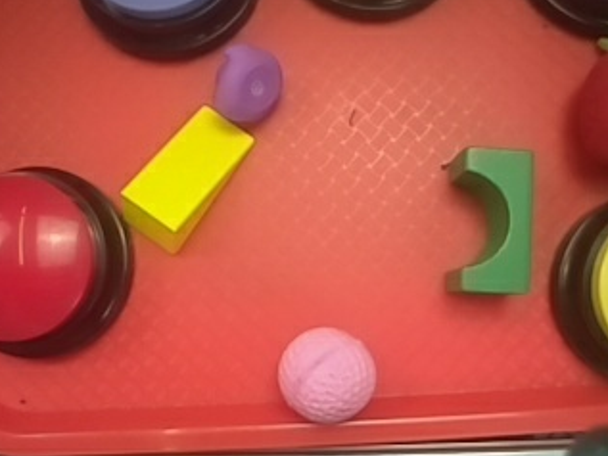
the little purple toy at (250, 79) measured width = 2.9 centimeters
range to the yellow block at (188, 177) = 28.7 centimeters
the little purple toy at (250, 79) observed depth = 28.0 centimeters
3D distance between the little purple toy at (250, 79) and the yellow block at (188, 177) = 5.2 centimeters
